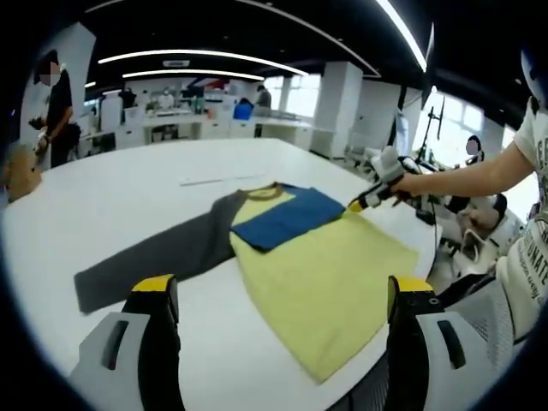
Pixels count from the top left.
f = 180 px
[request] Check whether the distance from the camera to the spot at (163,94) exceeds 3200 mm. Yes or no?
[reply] Yes.
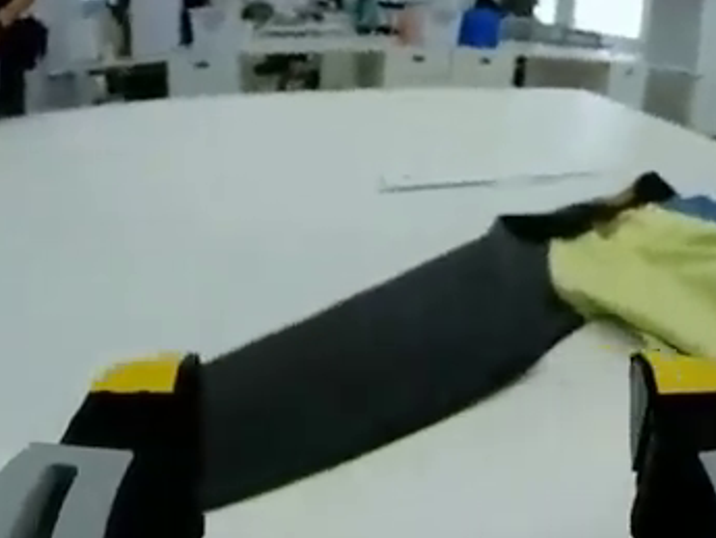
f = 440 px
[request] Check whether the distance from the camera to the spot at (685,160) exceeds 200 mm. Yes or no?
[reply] Yes.
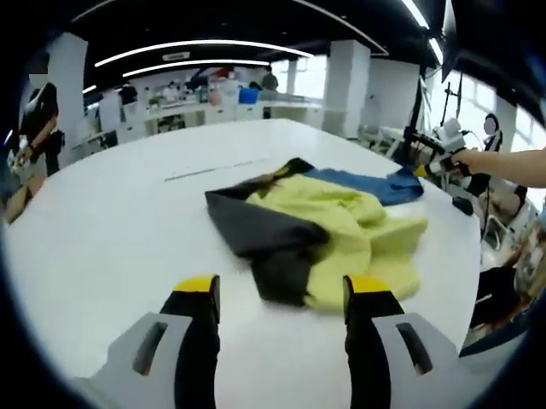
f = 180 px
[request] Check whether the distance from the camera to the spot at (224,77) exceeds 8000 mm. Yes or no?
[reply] No.
